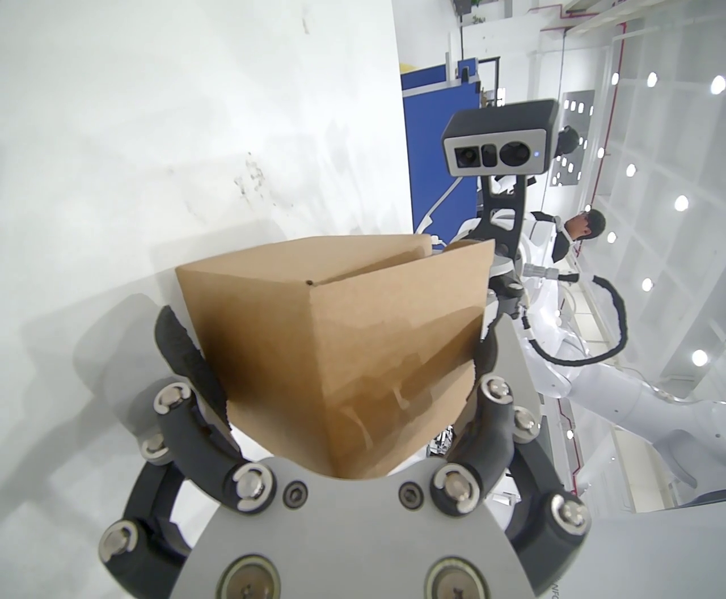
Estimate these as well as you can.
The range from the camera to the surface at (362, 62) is 28cm.
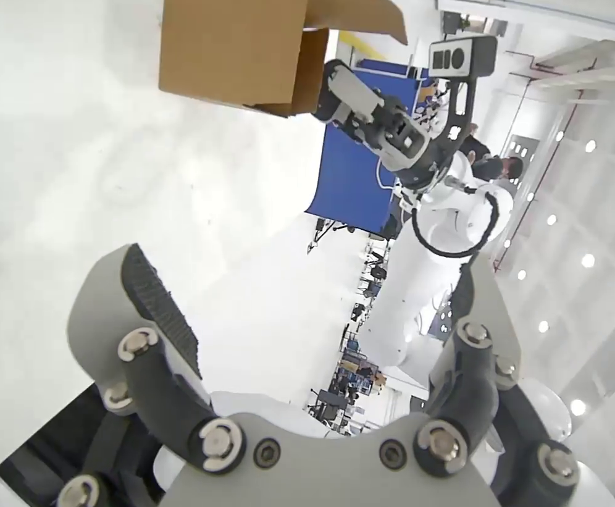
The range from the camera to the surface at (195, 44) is 22cm.
